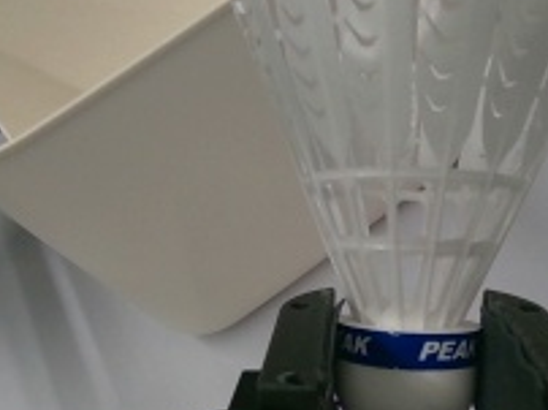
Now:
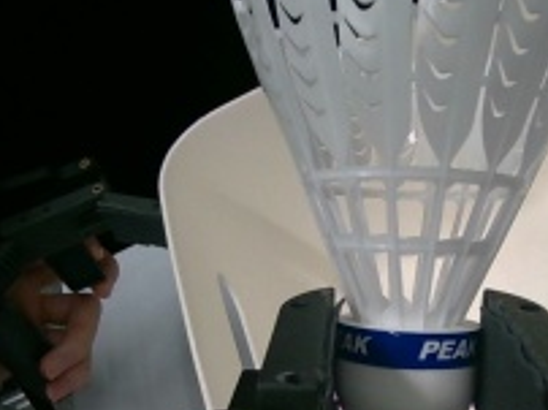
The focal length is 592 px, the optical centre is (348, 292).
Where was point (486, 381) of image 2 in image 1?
on the gripper
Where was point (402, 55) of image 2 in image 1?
moved
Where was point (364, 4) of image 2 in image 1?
moved
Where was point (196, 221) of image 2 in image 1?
out of view
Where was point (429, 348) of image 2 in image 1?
moved
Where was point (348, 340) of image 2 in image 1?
on the gripper
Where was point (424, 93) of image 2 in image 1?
moved
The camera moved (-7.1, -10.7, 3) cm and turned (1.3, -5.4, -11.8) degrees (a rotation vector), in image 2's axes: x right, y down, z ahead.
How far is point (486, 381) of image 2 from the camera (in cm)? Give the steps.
In image 1: it moves with the camera, so can't triangulate
Depth by eye ~ 9.0 cm
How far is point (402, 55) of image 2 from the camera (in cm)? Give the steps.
In image 1: it moved, so can't triangulate
Depth by eye ~ 6.5 cm
